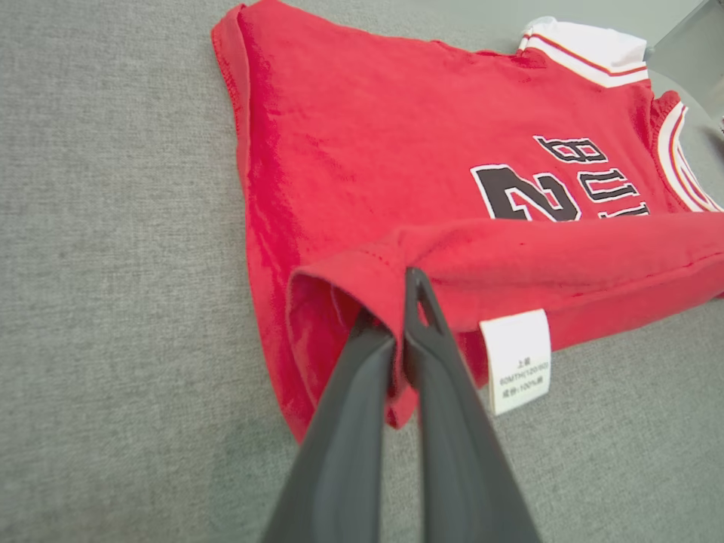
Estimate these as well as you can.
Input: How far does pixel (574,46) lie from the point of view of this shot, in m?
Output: 0.291 m.
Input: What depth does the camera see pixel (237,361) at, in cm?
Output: 14.1 cm.
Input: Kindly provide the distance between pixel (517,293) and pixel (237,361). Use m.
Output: 0.108 m.
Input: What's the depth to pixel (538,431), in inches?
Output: 6.7 in.
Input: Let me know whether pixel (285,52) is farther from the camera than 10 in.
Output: No.
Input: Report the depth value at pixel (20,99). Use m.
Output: 0.154 m.
